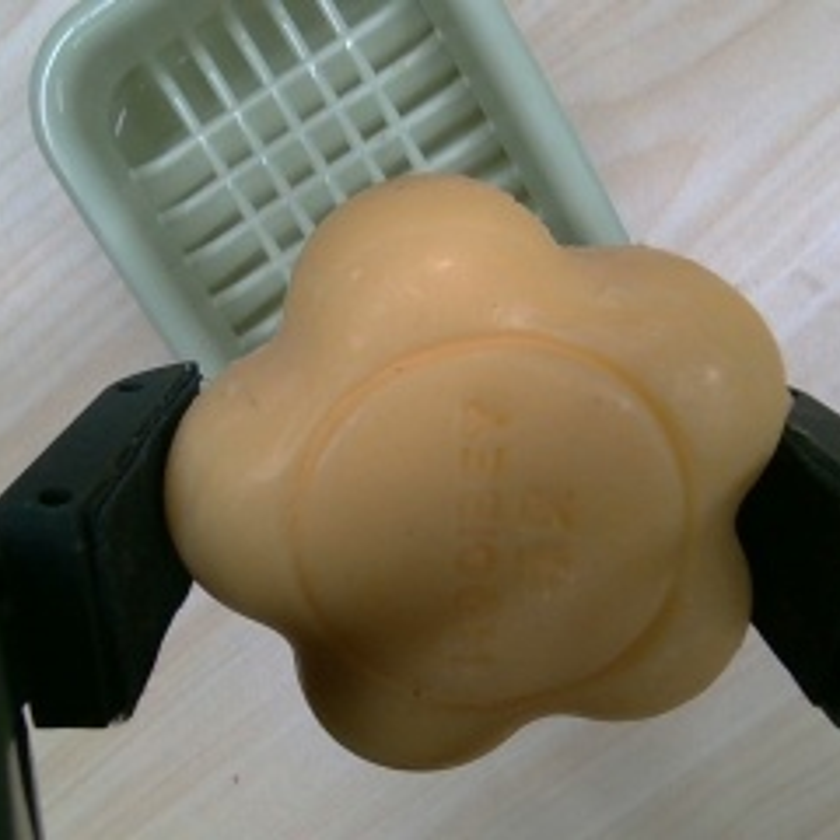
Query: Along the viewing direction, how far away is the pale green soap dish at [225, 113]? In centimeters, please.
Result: 15.4 centimeters
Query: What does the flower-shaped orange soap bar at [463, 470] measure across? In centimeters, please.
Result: 6.5 centimeters
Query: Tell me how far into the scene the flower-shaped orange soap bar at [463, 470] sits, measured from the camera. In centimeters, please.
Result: 7.4 centimeters
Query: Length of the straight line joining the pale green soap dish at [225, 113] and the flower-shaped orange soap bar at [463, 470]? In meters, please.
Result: 0.113 meters
